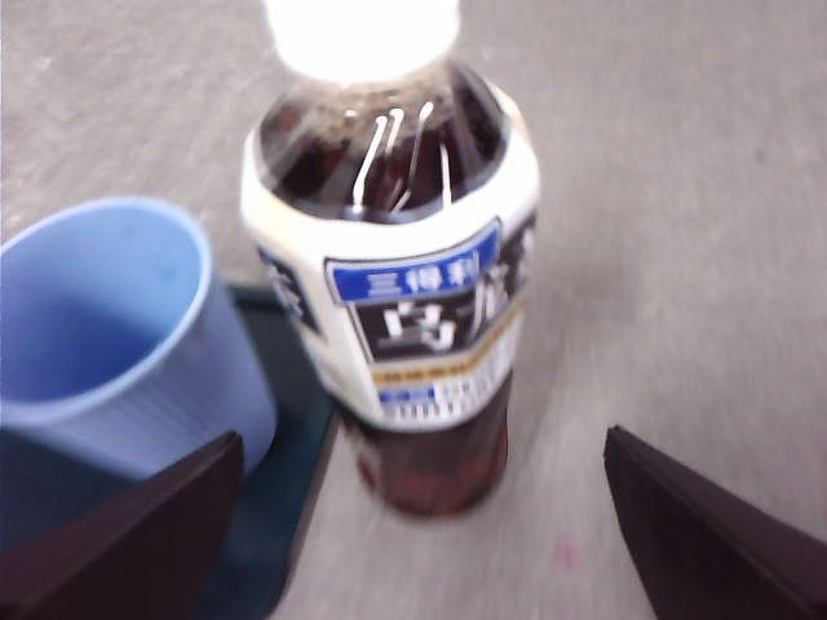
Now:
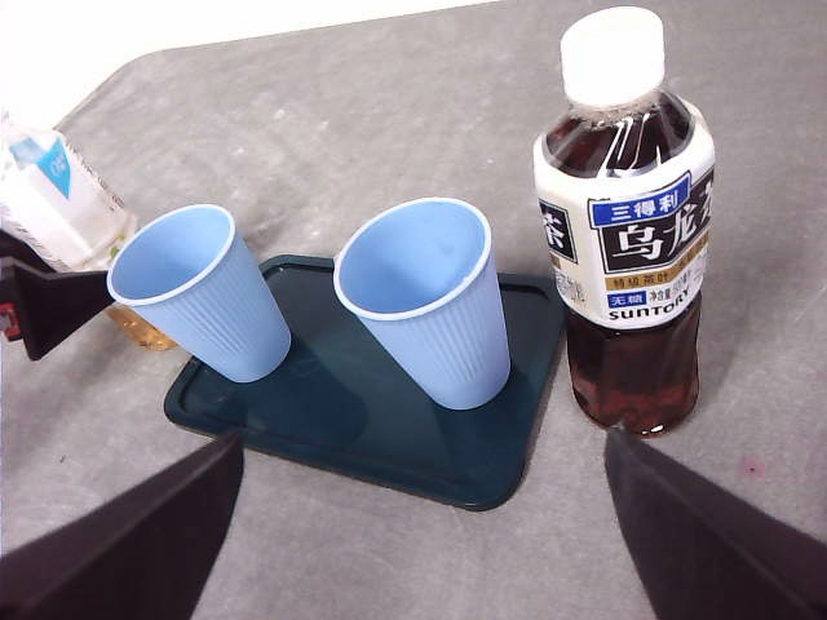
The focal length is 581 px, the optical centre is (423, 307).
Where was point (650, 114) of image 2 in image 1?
[434, 107]
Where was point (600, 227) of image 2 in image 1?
[351, 304]
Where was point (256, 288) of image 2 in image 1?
out of view
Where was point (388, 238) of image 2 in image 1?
[62, 255]
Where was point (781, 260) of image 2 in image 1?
[597, 280]
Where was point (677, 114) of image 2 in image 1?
[481, 111]
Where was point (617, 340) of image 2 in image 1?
[398, 438]
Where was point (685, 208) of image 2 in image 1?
[491, 274]
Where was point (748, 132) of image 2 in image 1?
[564, 121]
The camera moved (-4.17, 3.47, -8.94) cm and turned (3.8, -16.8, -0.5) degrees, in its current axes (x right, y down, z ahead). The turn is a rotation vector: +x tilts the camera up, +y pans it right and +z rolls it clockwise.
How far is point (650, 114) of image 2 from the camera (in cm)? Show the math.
In image 1: (434, 107)
Lens distortion: small
With the camera's turn undone = (434, 107) rotated by (-3.8, 16.8, 0.5) degrees = (610, 141)
Parallax in x = 610 - 650 = -40 px
Pixels from centre = 610 - 423 = 187 px
Depth = (focal length × move right - pixels from centre × move ahead) / parallax = (581 × (-4.17) - 187 × (-8.94)) / (-40) = (-2422.77 - (-1671.78)) / (-40) = -750.99 / (-40) = 18.8 cm
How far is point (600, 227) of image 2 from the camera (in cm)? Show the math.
In image 1: (351, 304)
Lens distortion: small
With the camera's turn undone = (351, 304) rotated by (-3.8, 16.8, 0.5) degrees = (523, 343)
Parallax in y = 343 - 227 = 116 px
Pixels from centre = 343 - 307 = 36 px
Depth = (focal length × move down - pixels from centre × move ahead) / parallax = (581 × 3.47 - 36 × (-8.94)) / 116 = (2016.07 - (-321.84)) / 116 = 2337.91 / 116 = 20.2 cm
